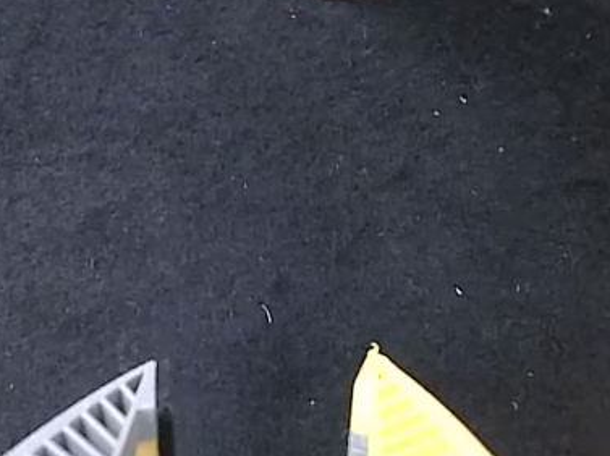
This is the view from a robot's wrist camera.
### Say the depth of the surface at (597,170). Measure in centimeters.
Approximately 18.4 cm.

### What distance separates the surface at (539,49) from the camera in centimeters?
Approximately 19.7 cm.

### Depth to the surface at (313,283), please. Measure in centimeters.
Approximately 17.2 cm.

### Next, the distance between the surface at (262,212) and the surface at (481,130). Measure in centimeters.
Approximately 5.7 cm.

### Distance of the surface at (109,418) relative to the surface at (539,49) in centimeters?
Approximately 14.4 cm.

